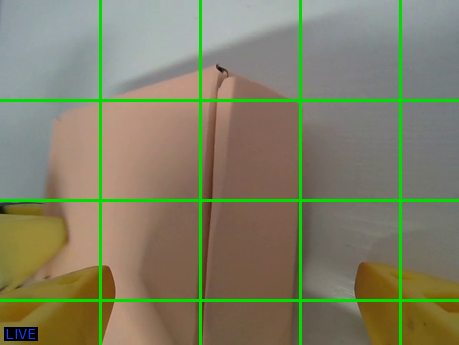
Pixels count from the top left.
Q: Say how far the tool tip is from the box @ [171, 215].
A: ~1.2 inches.
